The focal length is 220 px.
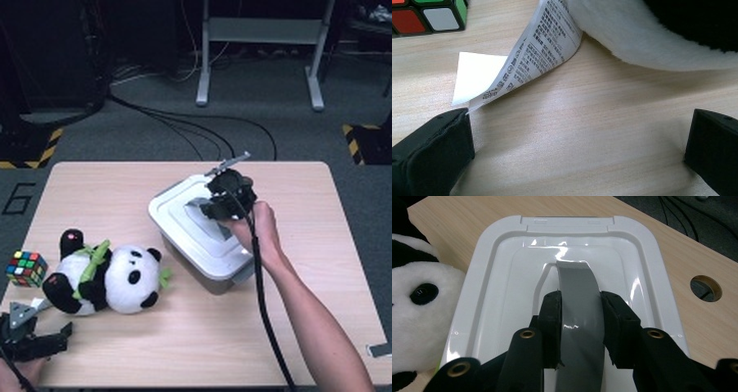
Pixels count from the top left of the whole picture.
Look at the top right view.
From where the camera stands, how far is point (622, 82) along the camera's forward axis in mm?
114

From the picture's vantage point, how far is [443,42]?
0.126 metres

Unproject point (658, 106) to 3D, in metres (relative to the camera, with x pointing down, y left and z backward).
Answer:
(0.004, -0.045, -0.108)

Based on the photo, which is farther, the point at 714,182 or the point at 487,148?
the point at 487,148

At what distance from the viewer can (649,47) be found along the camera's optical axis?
81 millimetres

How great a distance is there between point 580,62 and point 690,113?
6.0 cm

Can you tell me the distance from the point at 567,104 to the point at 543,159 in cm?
2.9

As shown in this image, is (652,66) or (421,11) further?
(421,11)

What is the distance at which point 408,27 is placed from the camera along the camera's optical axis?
122mm

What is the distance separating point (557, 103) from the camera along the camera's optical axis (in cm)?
10.7

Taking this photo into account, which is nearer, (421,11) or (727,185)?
(727,185)

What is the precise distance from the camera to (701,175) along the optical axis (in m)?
0.081

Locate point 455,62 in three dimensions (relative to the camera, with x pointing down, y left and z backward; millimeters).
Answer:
(-20, 59, -119)

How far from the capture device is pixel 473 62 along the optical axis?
11.9 centimetres

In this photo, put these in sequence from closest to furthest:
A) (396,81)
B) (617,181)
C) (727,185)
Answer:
(727,185) → (617,181) → (396,81)

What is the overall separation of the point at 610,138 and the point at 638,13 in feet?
0.171

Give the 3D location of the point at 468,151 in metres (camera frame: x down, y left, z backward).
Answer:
(0.020, 0.036, -0.080)

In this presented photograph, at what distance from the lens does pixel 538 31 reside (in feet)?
0.311

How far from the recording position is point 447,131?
67 mm

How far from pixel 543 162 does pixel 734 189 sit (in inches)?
2.60

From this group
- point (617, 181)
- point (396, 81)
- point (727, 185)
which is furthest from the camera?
point (396, 81)

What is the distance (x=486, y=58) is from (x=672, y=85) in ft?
0.323

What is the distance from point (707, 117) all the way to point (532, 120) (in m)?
0.070
